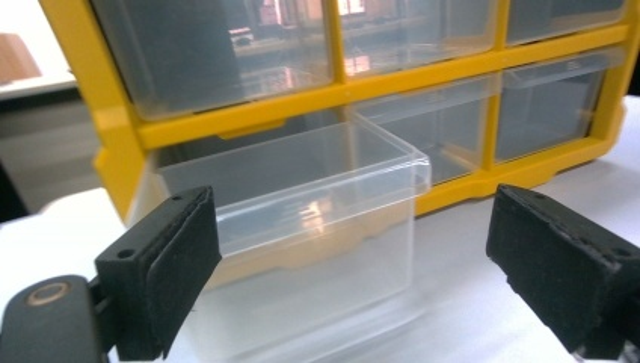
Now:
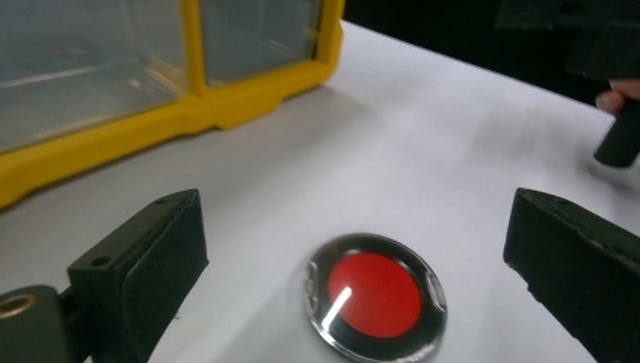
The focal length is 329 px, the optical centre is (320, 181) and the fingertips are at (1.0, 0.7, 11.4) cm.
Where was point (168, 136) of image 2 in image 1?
[461, 199]
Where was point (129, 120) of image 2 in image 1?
[437, 187]
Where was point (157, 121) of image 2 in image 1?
[457, 188]
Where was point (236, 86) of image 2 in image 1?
[516, 162]
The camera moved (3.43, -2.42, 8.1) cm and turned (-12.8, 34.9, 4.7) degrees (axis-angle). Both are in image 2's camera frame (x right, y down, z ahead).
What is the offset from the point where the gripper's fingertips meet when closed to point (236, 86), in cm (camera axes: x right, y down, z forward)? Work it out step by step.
Match in image 1: (516, 162)
Lens distortion: small
Without the rotation = (516, 162) rotated by (12.8, -34.9, -4.7) degrees = (294, 85)
Disparity in x = 294 - 236 = 58 px
Pixels from centre = 294 - 320 = -26 px
Depth = (focal length · move right - pixels from centre · move ahead) / disparity = (329 · 3.43 - (-26) · 8.1) / 58 = (1128.47 - (-210.6)) / 58 = 1339.07 / 58 = 23.1 cm
Right of the camera = (x - centre x) · depth / focal length = (236 - 320) · 23.1 / 329 = -5.9 cm
Down from the camera = (y - centre y) · depth / focal length = (86 - 181) · 23.1 / 329 = -6.7 cm
Offset = (right, down, depth) - fingertips = (-5.9, -6.7, 23.1) - (1.0, 0.7, 11.4) = (-6.9, -7.4, 11.7) cm
Between the fingers? no
